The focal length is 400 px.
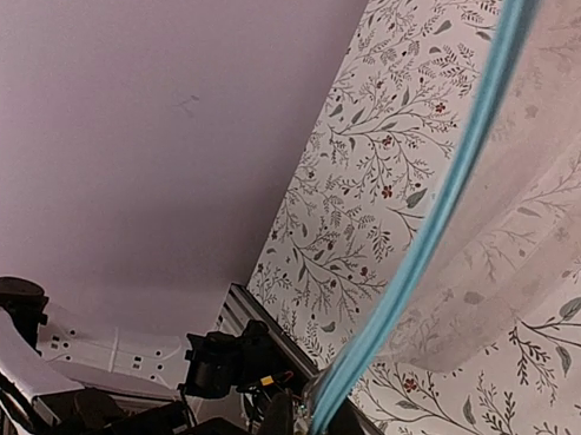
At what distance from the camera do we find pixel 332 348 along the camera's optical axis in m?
0.497

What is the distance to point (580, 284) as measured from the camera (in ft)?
0.898

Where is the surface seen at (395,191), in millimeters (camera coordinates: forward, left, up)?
(491, -131, 32)

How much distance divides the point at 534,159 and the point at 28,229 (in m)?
0.709

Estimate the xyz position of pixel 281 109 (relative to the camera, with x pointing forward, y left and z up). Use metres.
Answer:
(0.717, 0.018, 0.198)

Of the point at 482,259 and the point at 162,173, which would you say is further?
the point at 162,173

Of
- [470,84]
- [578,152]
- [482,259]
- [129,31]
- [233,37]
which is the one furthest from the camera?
[233,37]

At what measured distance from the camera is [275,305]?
629mm

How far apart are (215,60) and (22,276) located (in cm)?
49.4

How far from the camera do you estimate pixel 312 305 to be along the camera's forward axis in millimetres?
556

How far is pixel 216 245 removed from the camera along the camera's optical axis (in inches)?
28.88

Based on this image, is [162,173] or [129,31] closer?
[129,31]

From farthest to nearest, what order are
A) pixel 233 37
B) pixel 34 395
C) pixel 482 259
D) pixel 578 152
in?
pixel 233 37, pixel 482 259, pixel 578 152, pixel 34 395

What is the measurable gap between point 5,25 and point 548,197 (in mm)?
740

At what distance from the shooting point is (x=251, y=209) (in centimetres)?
74.5

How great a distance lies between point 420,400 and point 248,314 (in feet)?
1.247

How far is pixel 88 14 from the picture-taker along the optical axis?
0.515m

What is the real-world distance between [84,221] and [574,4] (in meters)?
0.753

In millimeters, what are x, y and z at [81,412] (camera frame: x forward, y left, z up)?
(222, 139, -130)

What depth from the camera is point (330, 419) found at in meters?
0.084

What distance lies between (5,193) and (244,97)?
1.444 feet

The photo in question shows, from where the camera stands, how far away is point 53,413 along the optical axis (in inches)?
8.58

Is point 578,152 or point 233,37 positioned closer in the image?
point 578,152
